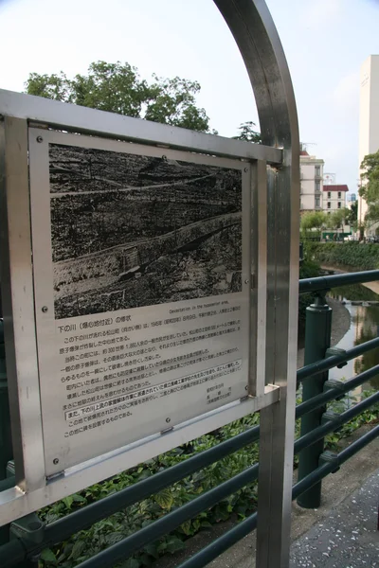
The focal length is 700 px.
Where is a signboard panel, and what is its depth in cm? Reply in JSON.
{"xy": [135, 288], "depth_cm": 190.7}
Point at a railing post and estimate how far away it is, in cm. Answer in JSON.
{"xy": [311, 390], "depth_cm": 295.3}
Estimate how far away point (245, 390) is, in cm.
220.9
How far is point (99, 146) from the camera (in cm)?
182.7
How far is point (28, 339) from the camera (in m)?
1.74
